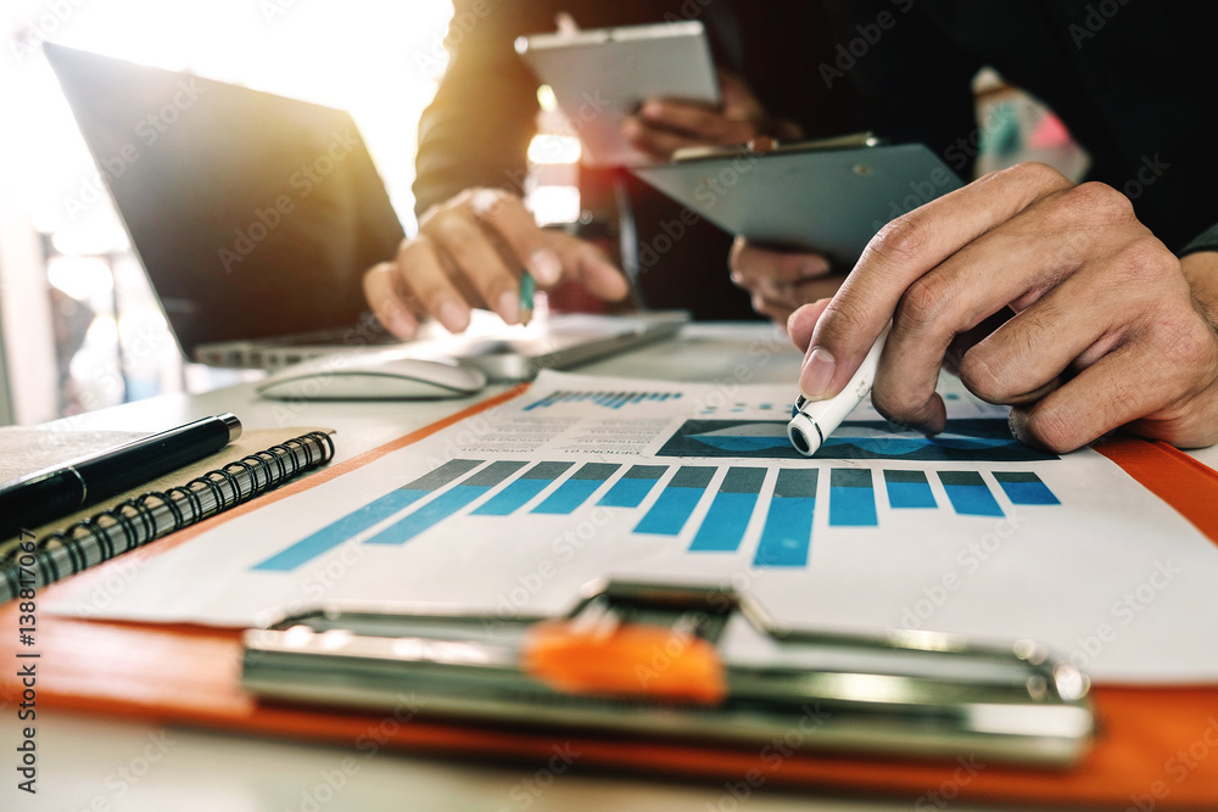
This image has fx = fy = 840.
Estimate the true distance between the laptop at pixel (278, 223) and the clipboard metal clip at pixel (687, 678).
Around 17.7in.
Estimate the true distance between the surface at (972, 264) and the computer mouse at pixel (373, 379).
Around 8.8in.
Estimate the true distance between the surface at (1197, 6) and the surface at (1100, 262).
Around 11.1in.
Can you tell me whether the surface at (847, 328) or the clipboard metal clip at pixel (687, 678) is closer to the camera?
The clipboard metal clip at pixel (687, 678).
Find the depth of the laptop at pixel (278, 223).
Around 19.7in.
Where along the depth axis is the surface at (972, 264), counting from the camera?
Around 9.2in.
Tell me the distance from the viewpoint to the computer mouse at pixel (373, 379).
Around 13.3in.
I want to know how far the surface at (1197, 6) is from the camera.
Around 16.4in.
